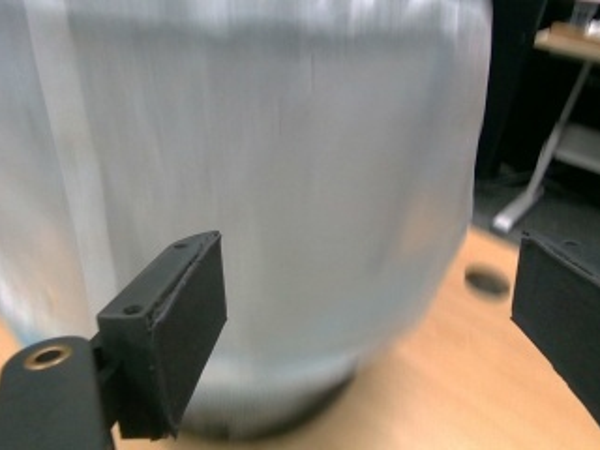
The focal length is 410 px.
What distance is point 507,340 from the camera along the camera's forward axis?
36.1 cm

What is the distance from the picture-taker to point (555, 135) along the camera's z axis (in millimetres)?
1447

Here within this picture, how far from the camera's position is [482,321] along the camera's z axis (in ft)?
1.240

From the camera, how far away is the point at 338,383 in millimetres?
321

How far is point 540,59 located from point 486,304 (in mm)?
1417

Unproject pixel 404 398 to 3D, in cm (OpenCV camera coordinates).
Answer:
(8.2, 13.5, 31.2)

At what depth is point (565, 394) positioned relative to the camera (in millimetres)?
317

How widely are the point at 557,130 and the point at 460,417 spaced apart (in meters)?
1.498

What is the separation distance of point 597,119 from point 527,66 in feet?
1.157

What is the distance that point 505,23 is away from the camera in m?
1.311

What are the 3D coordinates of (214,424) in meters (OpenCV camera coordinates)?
(-0.054, 0.129, 0.268)

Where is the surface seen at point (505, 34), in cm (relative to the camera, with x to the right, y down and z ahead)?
(69.8, -64.8, 132.2)

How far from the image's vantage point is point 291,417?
0.297m

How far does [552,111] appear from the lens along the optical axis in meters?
1.484

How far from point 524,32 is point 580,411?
52.87 inches

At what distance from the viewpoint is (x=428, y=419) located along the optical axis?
0.298 meters
